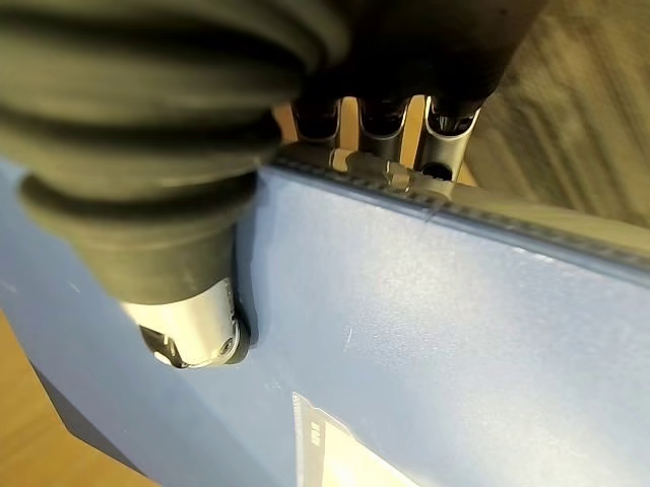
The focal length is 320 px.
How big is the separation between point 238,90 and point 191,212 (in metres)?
0.03

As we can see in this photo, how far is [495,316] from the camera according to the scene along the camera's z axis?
65 millimetres

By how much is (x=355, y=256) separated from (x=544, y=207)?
0.127ft

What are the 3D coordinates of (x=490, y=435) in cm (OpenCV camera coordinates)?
(4.5, 4.4, 8.0)

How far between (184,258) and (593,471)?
10.4 centimetres

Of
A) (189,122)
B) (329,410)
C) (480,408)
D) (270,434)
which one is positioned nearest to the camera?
(189,122)

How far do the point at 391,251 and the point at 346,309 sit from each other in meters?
0.02

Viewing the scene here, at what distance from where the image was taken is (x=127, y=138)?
0.05m

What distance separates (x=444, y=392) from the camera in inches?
3.16

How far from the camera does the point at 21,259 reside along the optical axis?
0.18 metres

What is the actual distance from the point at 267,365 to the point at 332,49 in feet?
0.31

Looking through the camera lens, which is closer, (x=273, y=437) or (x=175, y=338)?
(x=175, y=338)

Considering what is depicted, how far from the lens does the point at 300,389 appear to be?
0.365 feet

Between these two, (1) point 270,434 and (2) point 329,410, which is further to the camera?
(1) point 270,434

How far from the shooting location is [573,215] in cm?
6.2

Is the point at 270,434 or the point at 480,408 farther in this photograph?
the point at 270,434

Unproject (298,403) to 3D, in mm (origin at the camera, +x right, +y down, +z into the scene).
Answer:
(-4, 53, 117)

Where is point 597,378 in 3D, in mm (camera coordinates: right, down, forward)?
(55, 23, 61)

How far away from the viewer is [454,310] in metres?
0.07

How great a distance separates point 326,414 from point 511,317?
73 millimetres

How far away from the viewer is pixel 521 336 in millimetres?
65

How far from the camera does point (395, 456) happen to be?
4.13 inches

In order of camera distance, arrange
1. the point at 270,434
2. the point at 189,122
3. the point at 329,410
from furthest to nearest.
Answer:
1. the point at 270,434
2. the point at 329,410
3. the point at 189,122
